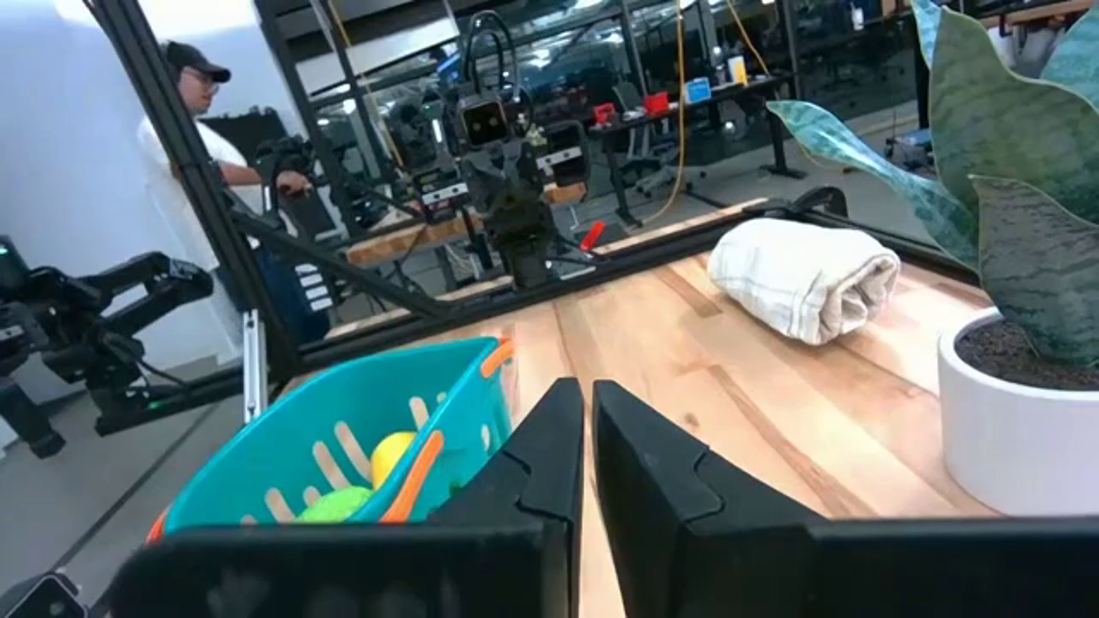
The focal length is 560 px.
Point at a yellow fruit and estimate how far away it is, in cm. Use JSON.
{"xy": [383, 452], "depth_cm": 42.7}
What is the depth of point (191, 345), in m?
3.591
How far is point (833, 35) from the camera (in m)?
4.471
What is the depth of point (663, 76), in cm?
455.7
